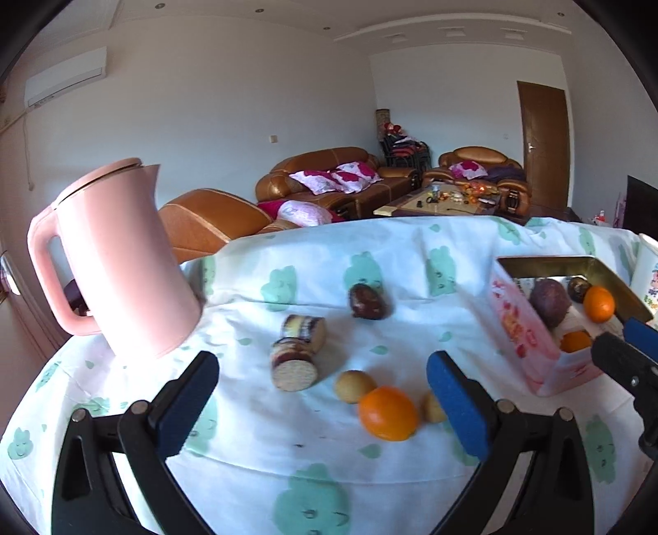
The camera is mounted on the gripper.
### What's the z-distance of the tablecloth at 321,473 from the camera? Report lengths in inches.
5

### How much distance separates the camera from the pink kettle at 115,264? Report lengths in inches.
7

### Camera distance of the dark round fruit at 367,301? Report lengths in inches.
9

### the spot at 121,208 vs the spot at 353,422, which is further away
spot at 121,208

